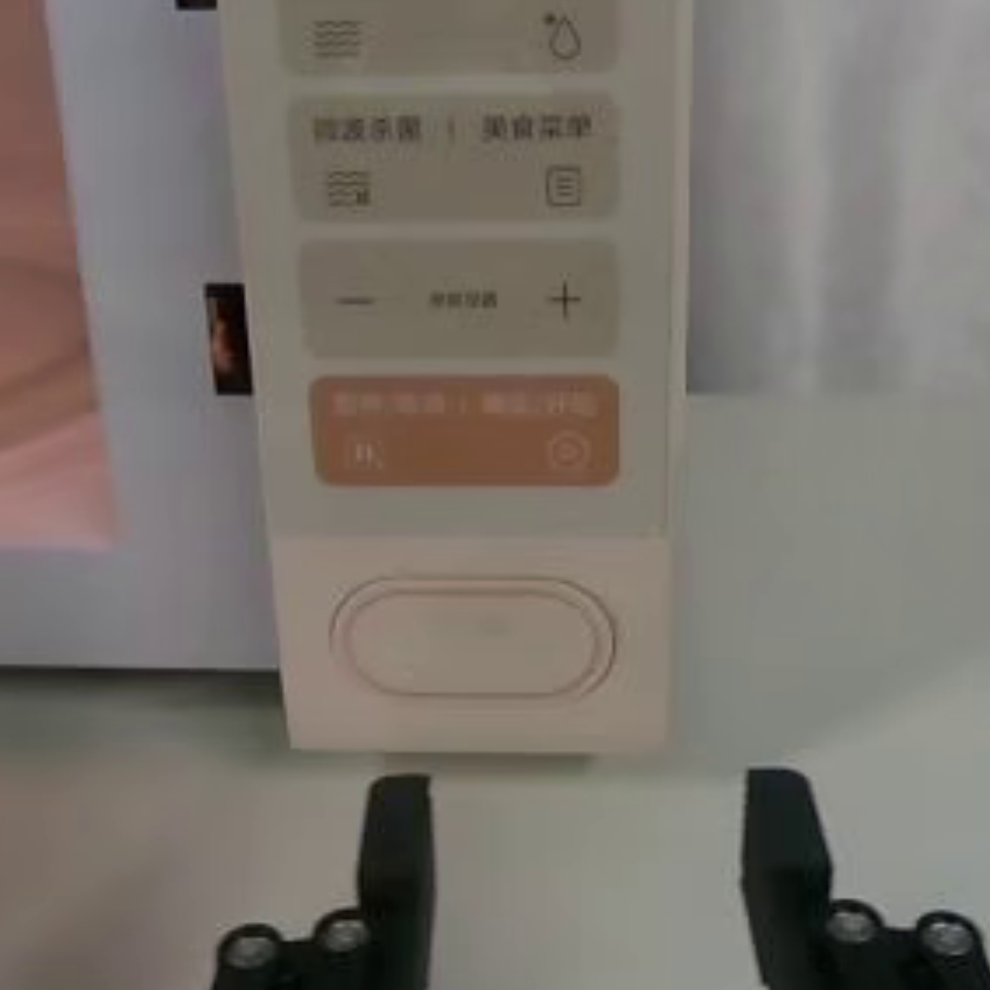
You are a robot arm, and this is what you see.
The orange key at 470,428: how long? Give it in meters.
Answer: 0.058 m
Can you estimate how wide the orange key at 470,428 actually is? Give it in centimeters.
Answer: 2.3 cm
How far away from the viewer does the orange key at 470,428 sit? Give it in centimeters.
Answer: 26.4 cm
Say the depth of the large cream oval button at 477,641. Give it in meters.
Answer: 0.281 m
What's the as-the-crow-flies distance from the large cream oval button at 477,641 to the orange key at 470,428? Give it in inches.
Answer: 1.9 in
